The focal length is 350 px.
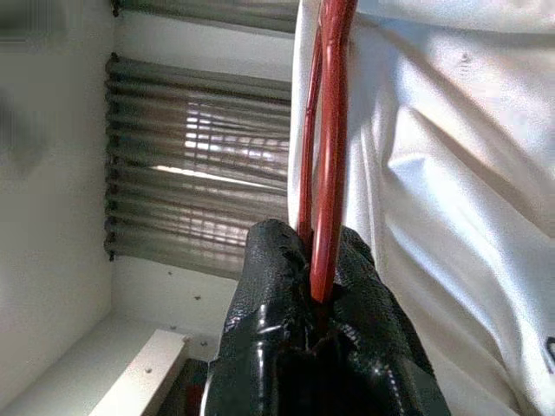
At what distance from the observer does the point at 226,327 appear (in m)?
0.06

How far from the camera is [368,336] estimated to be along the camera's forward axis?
58mm

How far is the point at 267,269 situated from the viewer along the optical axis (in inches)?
2.62

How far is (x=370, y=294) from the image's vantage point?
2.53 inches

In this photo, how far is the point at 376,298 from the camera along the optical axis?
64mm

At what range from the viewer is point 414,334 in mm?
61

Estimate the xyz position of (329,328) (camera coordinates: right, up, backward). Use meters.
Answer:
(0.009, -0.021, -0.061)

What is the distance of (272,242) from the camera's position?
0.07 metres

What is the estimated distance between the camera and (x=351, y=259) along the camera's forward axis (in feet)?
0.23

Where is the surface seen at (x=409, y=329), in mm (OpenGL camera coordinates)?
(23, -21, -61)

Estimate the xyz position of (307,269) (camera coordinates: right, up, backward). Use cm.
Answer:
(0.5, -1.2, -6.6)

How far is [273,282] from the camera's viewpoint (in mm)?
63
